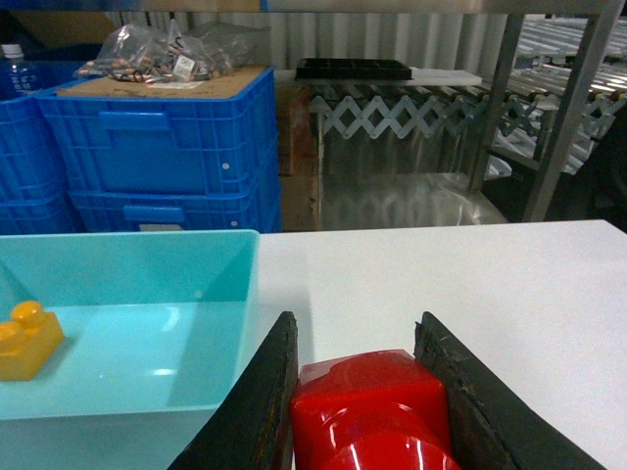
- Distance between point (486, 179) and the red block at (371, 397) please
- Straight line: 155.7 cm.
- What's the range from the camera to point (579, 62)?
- Looks like 90.7 cm.
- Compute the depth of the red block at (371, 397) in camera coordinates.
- It's about 7.5 cm away.
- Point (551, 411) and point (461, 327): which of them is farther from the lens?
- Point (461, 327) is further away.
